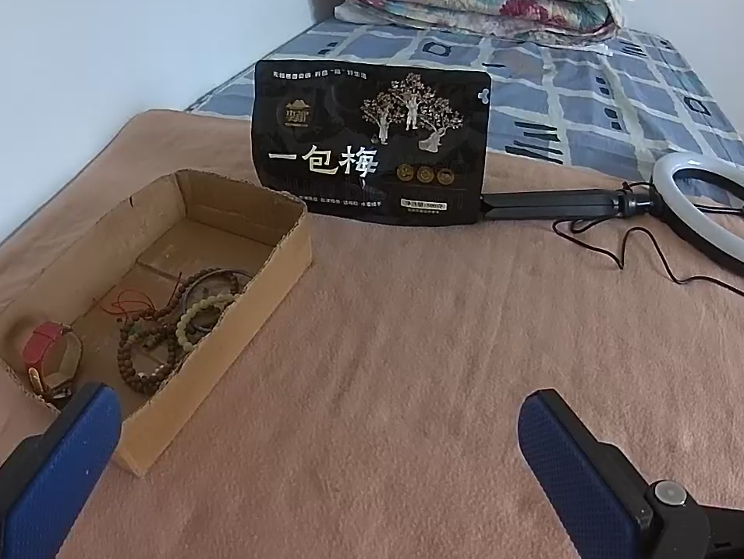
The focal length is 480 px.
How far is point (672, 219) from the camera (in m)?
0.43
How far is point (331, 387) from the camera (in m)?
0.34
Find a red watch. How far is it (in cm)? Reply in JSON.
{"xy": [54, 350], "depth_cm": 31.3}
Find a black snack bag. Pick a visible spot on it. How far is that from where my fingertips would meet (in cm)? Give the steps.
Where the fingertips would meet: at (319, 377), depth ≈ 12.9 cm
Black snack bag: at (374, 141), depth ≈ 46.3 cm
Forward = object depth - fingertip depth = 46.3 - 12.9 = 33.4 cm
Right of the fingertips ≈ 5.7 cm
Down from the fingertips ≈ -13.8 cm
Total distance = sqrt(forward^2 + right^2 + down^2) = sqrt(33.4^2 + 5.7^2 + (-13.8)^2) = 36.6 cm
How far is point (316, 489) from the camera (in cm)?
27.8
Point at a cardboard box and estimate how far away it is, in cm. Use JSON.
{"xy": [188, 222], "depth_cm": 49.2}
